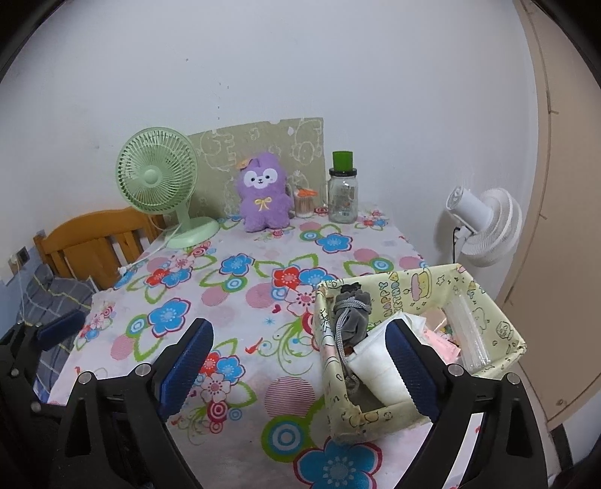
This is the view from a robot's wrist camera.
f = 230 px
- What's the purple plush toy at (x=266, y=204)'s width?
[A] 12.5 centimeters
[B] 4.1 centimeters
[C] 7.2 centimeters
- A
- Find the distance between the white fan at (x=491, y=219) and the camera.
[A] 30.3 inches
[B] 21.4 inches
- B
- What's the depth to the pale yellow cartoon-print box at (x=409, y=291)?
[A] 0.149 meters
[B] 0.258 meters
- B
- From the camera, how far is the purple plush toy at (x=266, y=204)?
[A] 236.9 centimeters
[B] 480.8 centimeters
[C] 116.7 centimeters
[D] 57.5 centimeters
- D
